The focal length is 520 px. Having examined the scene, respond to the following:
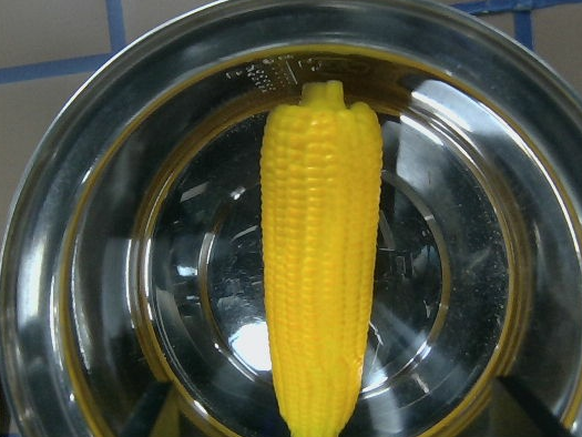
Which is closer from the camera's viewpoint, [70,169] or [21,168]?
[70,169]

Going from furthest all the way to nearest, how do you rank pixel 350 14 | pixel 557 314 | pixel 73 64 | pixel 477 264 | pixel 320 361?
pixel 73 64, pixel 477 264, pixel 320 361, pixel 557 314, pixel 350 14

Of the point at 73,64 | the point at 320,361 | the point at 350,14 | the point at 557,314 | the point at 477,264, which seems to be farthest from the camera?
the point at 73,64

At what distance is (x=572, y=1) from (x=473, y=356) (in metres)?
0.208

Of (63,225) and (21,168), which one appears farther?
(21,168)

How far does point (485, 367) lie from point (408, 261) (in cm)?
6.3

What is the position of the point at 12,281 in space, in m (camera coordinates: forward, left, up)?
(0.191, 0.103, -0.023)

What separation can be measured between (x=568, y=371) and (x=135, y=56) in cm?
20.0

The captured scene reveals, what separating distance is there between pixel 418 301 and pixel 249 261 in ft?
0.309

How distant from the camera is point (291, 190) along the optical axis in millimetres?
217

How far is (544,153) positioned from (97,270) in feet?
0.622

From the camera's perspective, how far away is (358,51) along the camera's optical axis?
0.635 ft

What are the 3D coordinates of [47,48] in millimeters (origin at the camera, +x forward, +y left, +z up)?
(320, 153, 107)

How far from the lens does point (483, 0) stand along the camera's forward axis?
294 mm

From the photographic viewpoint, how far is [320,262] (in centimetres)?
22.0

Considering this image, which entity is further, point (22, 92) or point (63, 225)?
point (22, 92)

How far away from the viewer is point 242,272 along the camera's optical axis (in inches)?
11.43

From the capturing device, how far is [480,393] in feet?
0.797

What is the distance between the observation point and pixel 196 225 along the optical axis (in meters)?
0.282

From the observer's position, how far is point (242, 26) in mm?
189

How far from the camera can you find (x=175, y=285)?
28.2 centimetres

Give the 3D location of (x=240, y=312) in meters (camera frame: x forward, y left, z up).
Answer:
(0.290, 0.029, -0.053)

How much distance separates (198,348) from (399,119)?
0.164m
